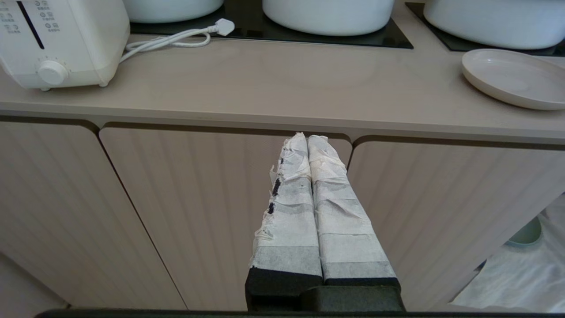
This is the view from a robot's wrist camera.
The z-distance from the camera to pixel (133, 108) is 16.8 in.
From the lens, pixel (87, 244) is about 27.9 in away.
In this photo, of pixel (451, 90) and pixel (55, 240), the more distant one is pixel (55, 240).
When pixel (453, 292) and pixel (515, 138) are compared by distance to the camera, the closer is pixel (515, 138).
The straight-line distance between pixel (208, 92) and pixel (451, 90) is 16.5 in.
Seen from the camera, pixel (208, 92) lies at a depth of 18.3 in.
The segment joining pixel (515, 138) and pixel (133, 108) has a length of 23.3 in.
